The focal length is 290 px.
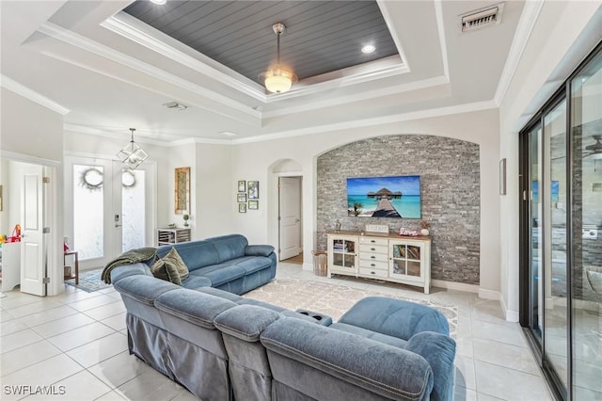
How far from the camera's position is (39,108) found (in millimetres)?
3973

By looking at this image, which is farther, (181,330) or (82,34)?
(82,34)

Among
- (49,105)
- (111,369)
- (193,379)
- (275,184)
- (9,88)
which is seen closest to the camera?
(193,379)

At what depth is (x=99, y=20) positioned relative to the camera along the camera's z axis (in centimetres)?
249

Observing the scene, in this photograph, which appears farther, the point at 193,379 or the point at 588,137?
the point at 193,379

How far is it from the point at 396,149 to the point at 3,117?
5.47 m

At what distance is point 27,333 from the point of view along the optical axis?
10.3 ft

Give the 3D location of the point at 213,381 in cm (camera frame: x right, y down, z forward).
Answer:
(-60, 124, 196)

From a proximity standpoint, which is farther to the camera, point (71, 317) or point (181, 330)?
point (71, 317)

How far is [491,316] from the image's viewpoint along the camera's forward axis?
3.55 m

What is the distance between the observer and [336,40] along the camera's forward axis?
3168mm

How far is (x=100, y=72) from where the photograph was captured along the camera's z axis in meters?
3.07

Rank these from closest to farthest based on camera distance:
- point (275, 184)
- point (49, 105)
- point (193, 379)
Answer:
1. point (193, 379)
2. point (49, 105)
3. point (275, 184)

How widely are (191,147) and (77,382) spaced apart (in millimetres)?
5217

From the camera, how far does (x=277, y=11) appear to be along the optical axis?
2.67m

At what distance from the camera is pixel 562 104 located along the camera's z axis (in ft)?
7.00

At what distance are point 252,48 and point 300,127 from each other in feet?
7.91

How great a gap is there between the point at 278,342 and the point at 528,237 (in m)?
3.14

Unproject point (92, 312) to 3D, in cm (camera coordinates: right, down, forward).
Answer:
(-268, 144, 369)

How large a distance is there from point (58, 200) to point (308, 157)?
4213 mm

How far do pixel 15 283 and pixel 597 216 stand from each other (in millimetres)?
7133

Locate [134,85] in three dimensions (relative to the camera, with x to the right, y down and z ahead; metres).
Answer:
(-1.96, -1.36, 3.39)

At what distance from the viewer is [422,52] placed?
3088 millimetres
